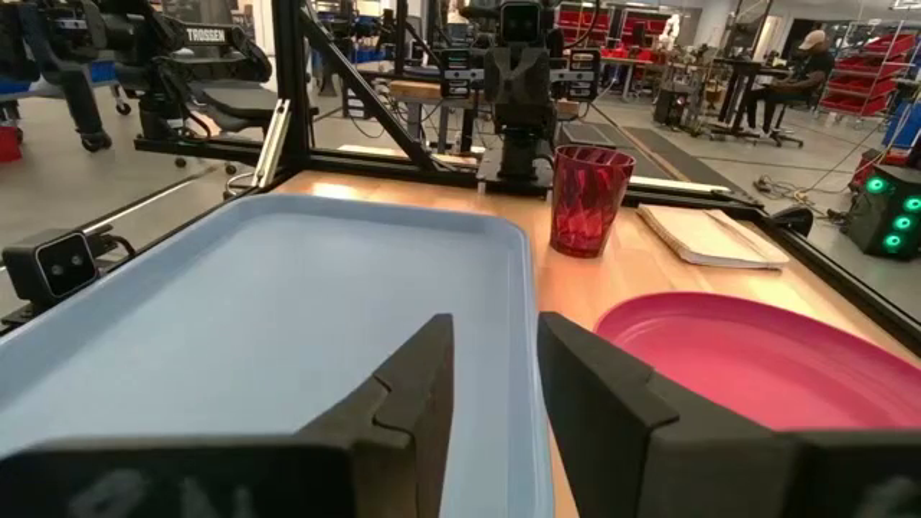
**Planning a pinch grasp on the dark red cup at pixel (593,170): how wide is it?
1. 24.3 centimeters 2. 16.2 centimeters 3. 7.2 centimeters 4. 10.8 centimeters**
3

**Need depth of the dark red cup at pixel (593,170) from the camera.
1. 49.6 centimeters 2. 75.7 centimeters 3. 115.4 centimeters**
1

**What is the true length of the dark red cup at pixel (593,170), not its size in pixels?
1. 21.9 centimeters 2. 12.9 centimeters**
2

